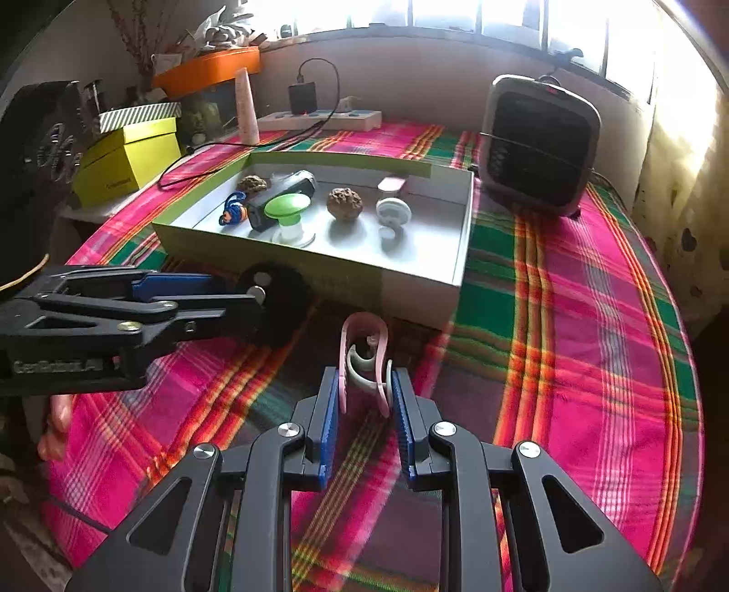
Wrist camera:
Tell me the distance from the viewpoint to the surface at 290,264. Report lengths in centimeters. Answer: 15.5 cm
The surface at 235,415 or the surface at 177,236: which one is farther away from the camera? Answer: The surface at 177,236
I'd like to know the distance between the surface at 177,236 and the surface at 290,264. Report lengths in centimeters. Answer: 11.0 cm
So how far away from us is the surface at 392,280 in this picture? Report lengths in centimeters. Answer: 13.7 cm
Determine whether the surface at 131,253 or the surface at 191,303 is closer to the camera. Answer: The surface at 191,303
Please report the distance between the lens and the surface at 349,406. Report lengths in centimeters. Answer: 12.7 cm
